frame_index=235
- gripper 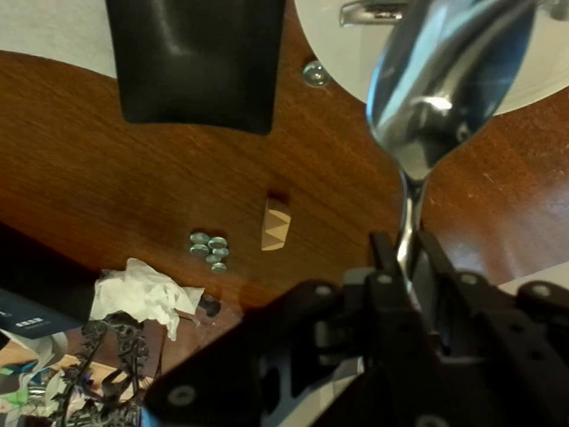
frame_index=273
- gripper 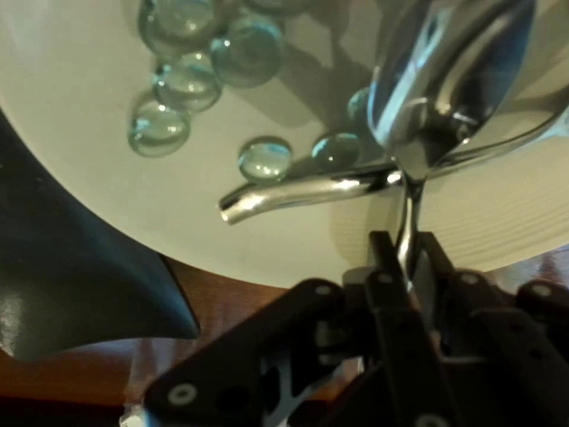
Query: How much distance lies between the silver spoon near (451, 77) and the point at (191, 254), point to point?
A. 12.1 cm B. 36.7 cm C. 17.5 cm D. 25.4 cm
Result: A
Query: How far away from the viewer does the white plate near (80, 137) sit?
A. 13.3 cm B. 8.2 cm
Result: A
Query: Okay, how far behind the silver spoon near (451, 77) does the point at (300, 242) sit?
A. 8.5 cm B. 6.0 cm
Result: A
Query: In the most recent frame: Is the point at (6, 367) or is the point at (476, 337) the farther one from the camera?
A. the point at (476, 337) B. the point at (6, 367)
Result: B
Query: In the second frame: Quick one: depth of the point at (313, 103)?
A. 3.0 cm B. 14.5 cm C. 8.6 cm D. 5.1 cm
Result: B
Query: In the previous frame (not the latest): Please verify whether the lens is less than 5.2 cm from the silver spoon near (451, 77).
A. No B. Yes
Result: A
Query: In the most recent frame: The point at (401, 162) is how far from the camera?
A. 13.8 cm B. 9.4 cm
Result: A
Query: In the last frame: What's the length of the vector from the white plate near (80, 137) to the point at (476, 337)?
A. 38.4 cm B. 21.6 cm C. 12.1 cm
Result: C
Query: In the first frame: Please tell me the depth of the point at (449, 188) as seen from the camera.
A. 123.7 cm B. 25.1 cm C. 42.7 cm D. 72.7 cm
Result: C
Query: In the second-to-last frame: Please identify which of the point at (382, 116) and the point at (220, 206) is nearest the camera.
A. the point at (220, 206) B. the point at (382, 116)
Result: B
